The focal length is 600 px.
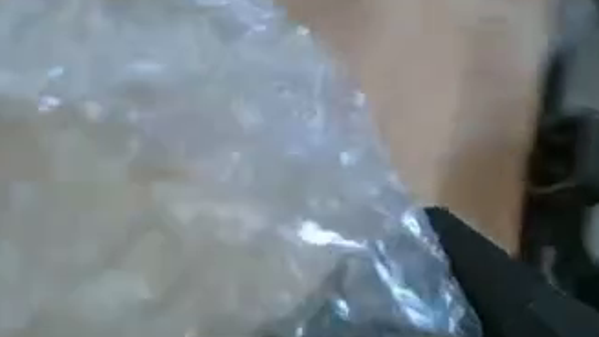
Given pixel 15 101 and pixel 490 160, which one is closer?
pixel 15 101

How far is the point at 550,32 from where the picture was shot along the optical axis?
0.37 m

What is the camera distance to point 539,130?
1.087 ft

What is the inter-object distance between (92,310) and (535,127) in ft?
0.82

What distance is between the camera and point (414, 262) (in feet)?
0.27

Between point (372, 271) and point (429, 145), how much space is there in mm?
259

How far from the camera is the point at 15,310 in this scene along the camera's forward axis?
0.862 ft

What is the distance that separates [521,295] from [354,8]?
0.952 feet

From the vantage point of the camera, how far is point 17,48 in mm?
278

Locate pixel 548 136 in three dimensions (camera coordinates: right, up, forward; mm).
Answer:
(140, 18, 319)

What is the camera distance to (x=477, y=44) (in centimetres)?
35.2

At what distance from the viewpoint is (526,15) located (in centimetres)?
36.7

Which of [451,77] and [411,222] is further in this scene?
[451,77]

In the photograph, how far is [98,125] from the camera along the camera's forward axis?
269 mm

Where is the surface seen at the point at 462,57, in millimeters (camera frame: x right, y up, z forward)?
(98, 67, 347)

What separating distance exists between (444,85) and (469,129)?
0.03 m

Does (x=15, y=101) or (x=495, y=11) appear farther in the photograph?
(x=495, y=11)
